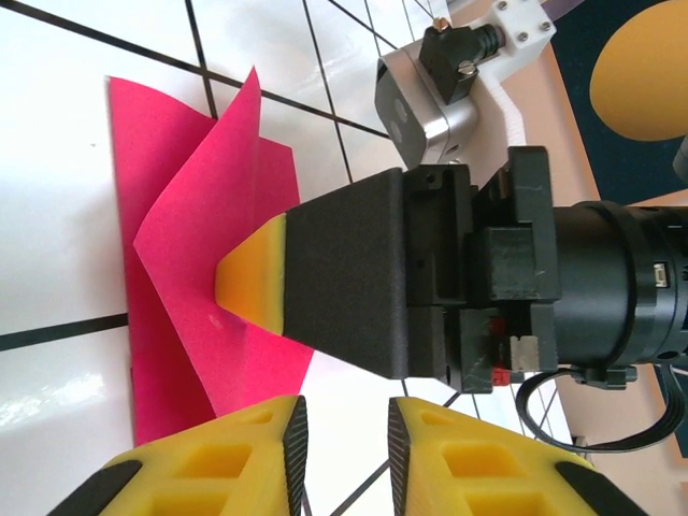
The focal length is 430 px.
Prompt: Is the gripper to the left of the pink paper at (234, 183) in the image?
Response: No.

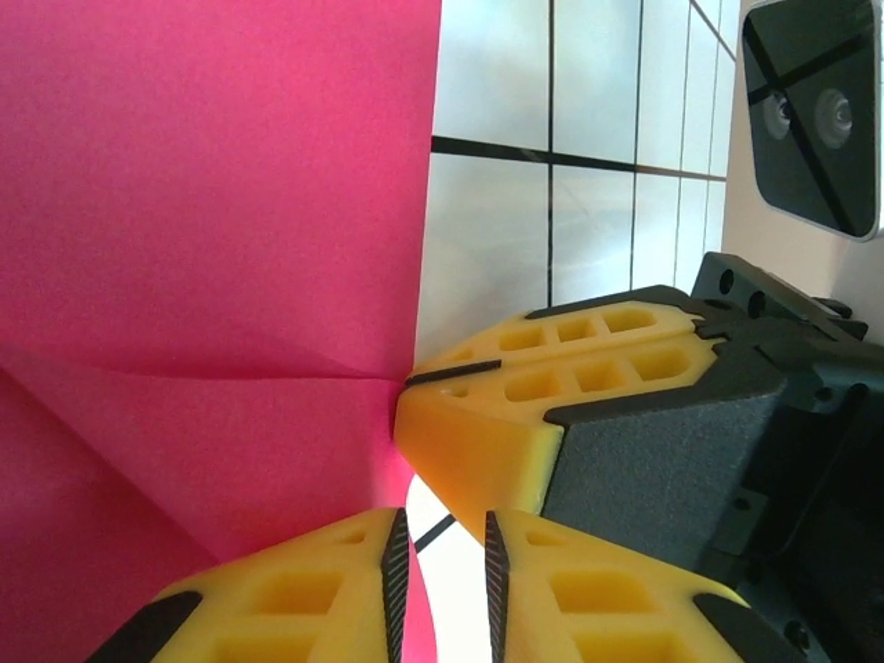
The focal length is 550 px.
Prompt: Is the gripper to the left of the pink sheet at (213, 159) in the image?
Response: No.

